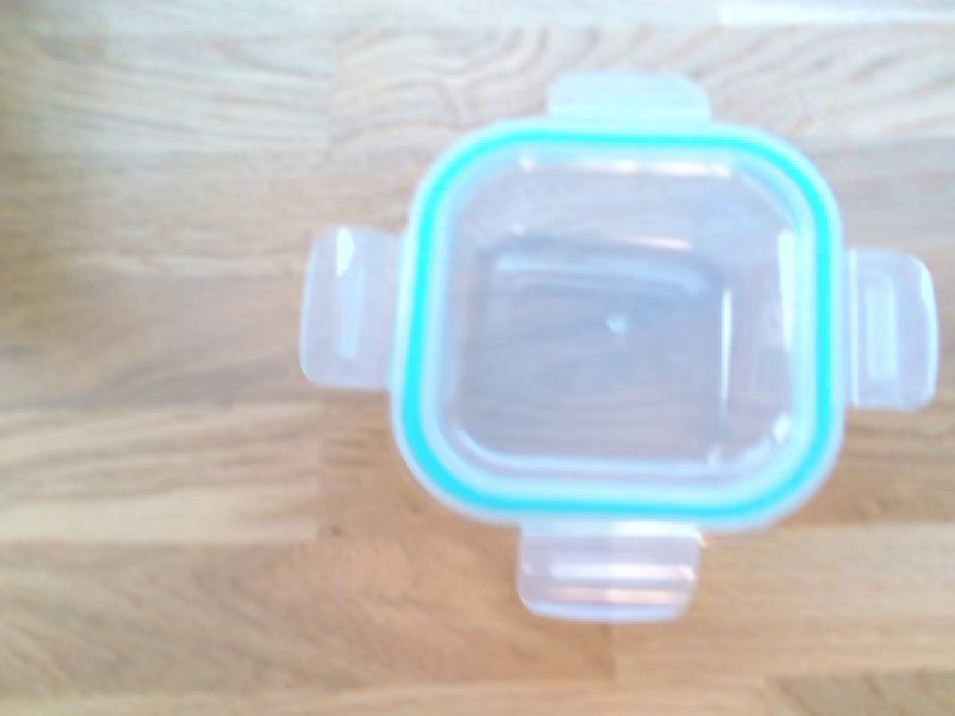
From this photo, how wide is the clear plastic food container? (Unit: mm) roughly 186 mm
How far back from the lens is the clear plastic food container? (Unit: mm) roughly 322 mm
